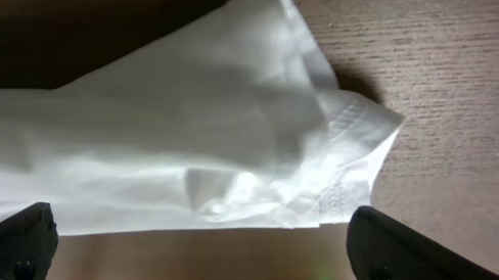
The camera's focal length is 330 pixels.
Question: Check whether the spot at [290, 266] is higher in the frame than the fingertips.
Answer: no

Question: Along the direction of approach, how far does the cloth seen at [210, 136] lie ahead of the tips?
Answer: approximately 4.2 centimetres

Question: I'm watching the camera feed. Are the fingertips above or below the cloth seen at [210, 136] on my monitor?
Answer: below

